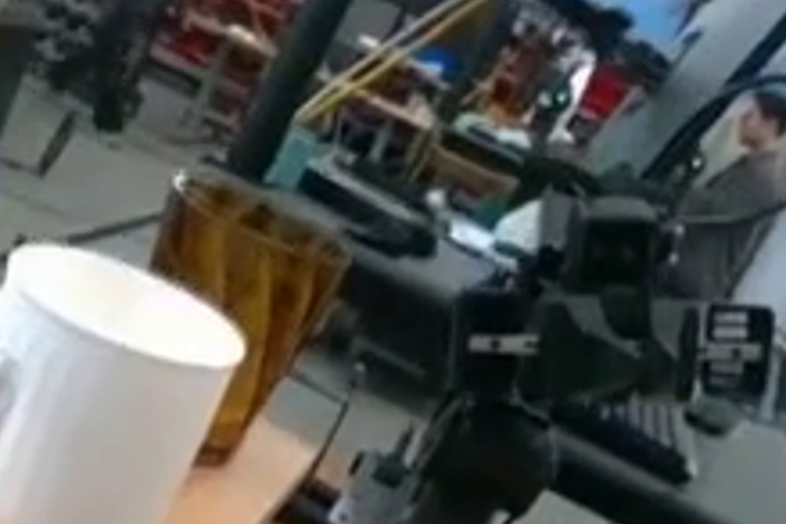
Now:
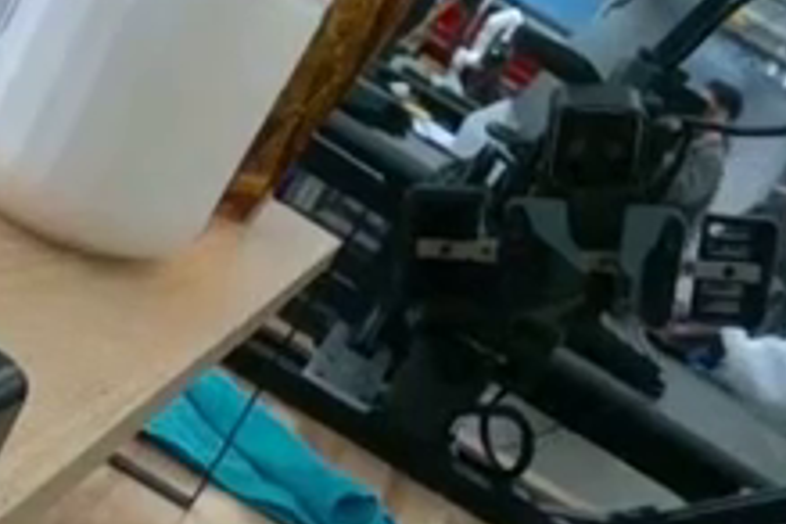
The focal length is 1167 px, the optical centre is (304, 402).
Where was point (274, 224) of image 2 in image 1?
[256, 450]
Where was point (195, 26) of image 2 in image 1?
[128, 423]
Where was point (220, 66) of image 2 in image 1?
[150, 443]
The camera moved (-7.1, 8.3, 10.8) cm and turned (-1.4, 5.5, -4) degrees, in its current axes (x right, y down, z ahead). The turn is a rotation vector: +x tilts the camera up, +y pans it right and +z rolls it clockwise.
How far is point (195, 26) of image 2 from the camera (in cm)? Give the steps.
Match in image 1: (128, 423)
Lens distortion: small
With the camera's turn undone = (128, 423) rotated by (1.4, -5.5, 4) degrees = (11, 378)
Shift in y = 378 - 26 = 352 px
Pixels from centre = 378 - 402 = -24 px
Depth = (focal length · move down - pixels from centre · move ahead) / shift = (1167 · 8.3 - (-24) · 10.8) / 352 = (9686.1 - (-259.2)) / 352 = 9945.3 / 352 = 28.3 cm
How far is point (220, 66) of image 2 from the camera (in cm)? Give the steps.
Match in image 1: (150, 443)
Lens distortion: small
With the camera's turn undone = (150, 443) rotated by (1.4, -5.5, 4) degrees = (33, 400)
Shift in y = 400 - 66 = 334 px
Pixels from centre = 400 - 402 = -2 px
Depth = (focal length · move down - pixels from centre · move ahead) / shift = (1167 · 8.3 - (-2) · 10.8) / 334 = (9686.1 - (-21.6)) / 334 = 9707.7 / 334 = 29.1 cm
